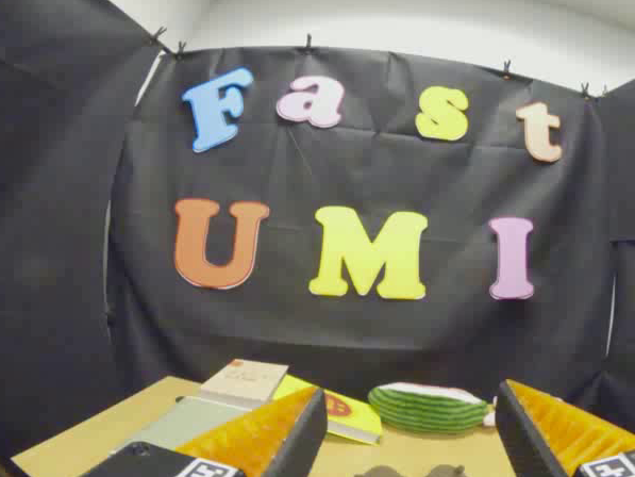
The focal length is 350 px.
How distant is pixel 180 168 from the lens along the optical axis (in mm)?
1178

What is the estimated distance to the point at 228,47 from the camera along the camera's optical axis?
4.170 feet

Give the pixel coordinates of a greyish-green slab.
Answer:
(184, 422)

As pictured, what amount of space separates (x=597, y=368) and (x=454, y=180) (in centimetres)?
96.7

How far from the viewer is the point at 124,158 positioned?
116.9 cm

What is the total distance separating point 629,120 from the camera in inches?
34.12

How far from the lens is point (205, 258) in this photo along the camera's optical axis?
1.113 metres

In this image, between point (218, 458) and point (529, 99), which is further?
point (529, 99)

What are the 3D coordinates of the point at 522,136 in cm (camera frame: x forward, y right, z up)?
(108.2, 73.2, 45.3)

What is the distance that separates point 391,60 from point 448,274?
0.962m

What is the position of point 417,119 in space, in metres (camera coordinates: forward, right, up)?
(1.131, 0.329, 0.486)

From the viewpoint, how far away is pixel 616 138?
0.943m

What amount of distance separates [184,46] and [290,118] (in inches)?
32.53

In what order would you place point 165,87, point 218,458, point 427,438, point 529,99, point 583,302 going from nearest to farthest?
point 218,458 < point 427,438 < point 583,302 < point 529,99 < point 165,87

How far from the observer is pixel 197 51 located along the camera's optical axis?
1268mm

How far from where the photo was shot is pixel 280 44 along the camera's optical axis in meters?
1.303

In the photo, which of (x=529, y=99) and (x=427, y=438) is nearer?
(x=427, y=438)

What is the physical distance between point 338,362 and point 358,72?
1.172 meters
